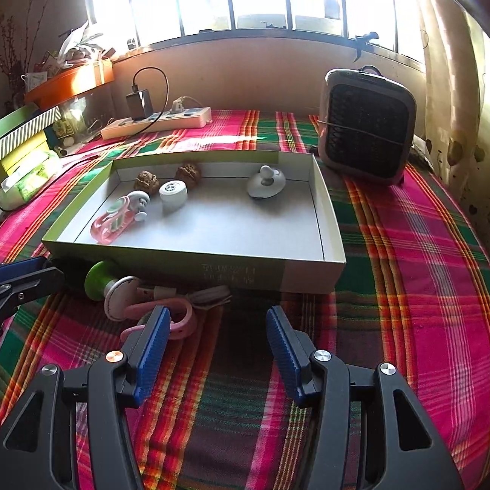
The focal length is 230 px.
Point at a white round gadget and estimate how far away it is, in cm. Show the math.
Pixel: (174, 194)
Edge pixels: (160, 198), (187, 191)
Span in pixels = √((187 − 160)² + (198 − 191)²) = 28 px
Real span ≈ 2.6 cm
Depth = focal length × real span ÷ span in pixels = 230 × 2.6 ÷ 28 = 21.4 cm
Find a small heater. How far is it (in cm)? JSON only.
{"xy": [367, 113], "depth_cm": 17.4}
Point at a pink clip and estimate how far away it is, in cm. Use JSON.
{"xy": [184, 327], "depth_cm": 12.8}
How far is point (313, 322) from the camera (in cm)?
13.6
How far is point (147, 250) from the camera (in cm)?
14.2
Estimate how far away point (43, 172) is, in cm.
33.0
